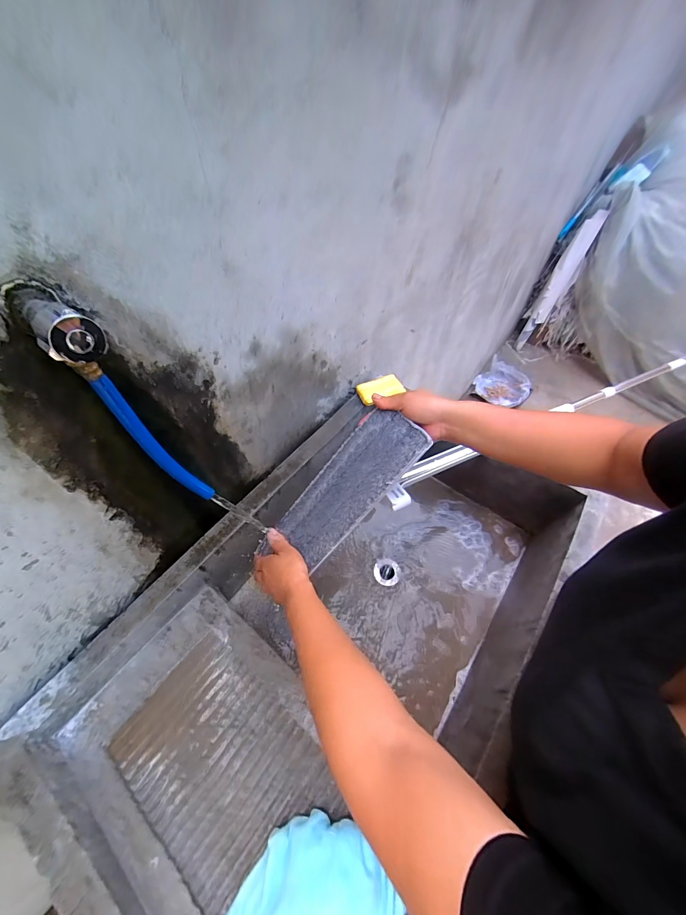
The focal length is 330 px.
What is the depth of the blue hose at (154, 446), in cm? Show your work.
Edges: (93, 380), (206, 499)
Real size ~ 17.3 cm
Size in the image = sqrt((206 - 93)**2 + (499 - 380)**2) = 164 px
Distance from the camera = focal length * real size / size in the image = 330 * 17.3 / 164 = 34.8 cm
